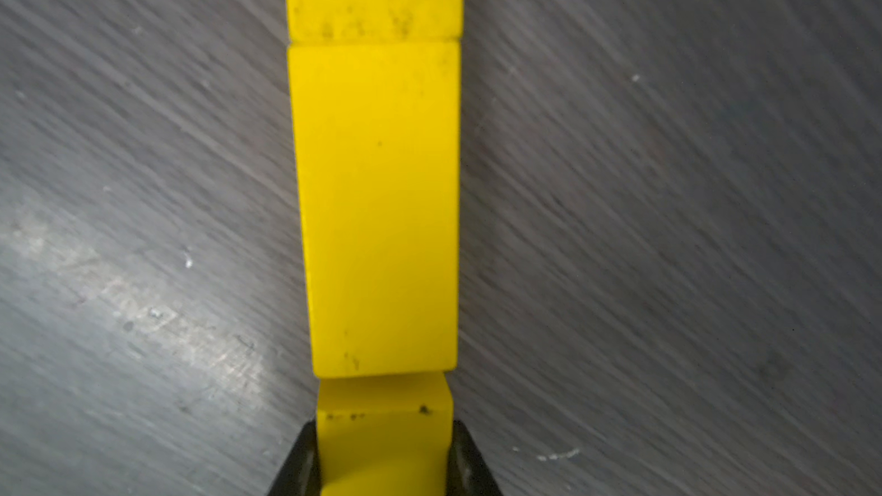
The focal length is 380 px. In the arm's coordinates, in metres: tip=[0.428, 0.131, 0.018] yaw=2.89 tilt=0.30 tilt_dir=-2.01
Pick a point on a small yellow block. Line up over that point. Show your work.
Small yellow block: pixel (385, 468)
Where the gripper would land: (393, 438)
Offset right in the image ≈ -0.002 m
Offset up in the image ≈ 0.005 m (measured in the arm's xy plane; from this camera angle, the point appears below the landing spot)
Image right, in the arm's axes = (cos(yaw), sin(yaw)) = (cos(2.89), sin(2.89)) = (-0.969, 0.249)
Image up, in the arm's axes = (-sin(yaw), cos(yaw)) = (-0.249, -0.969)
Move = offset right × image right + offset up × image up = -0.002 × (-0.969, 0.249) + 0.005 × (-0.249, -0.969) = (0.001, -0.005) m
New position = tip + move = (0.428, 0.131) + (0.001, -0.005) = (0.429, 0.126) m
Distance to move = √(0.001² + (-0.005)²) = 0.005 m
Lined up before moving (within 0.02 m)? 0.005 < 0.02, so yes
